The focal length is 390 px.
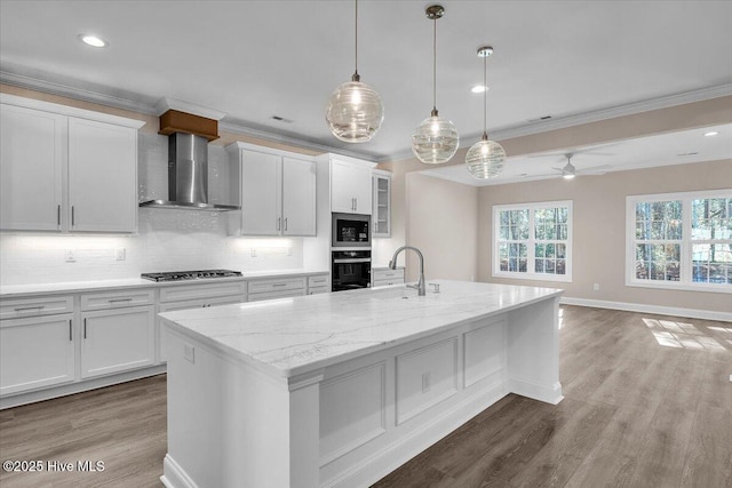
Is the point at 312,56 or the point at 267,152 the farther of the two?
the point at 267,152

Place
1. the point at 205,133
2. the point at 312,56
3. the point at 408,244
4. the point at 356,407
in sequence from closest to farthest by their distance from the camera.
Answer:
the point at 356,407 → the point at 312,56 → the point at 205,133 → the point at 408,244

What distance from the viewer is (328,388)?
1.79 meters

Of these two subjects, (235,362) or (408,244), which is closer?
(235,362)

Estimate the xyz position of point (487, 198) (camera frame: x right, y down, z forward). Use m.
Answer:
(2.75, -1.03, 8.76)

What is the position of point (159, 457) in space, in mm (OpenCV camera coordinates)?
(-1201, 1244, 2252)

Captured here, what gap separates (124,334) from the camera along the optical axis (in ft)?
11.2

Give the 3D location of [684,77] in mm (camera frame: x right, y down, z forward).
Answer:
(2738, -1435, 3328)

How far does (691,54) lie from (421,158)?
87.7 inches

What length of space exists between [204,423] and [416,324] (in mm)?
1054

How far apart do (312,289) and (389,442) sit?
2869mm

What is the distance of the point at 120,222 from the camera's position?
359 centimetres

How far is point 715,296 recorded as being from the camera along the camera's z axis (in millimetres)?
6086

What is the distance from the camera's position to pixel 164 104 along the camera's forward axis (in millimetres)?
3848

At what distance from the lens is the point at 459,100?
12.8 feet

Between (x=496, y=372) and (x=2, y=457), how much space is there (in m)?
3.28

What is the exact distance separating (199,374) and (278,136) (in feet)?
13.0

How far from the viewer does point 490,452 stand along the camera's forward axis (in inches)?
91.6

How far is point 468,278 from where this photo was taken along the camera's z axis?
28.1 ft

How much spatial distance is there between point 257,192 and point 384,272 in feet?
7.40

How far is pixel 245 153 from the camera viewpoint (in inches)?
176

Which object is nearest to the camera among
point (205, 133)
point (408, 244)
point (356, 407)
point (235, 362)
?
point (235, 362)

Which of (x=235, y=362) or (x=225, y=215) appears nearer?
(x=235, y=362)
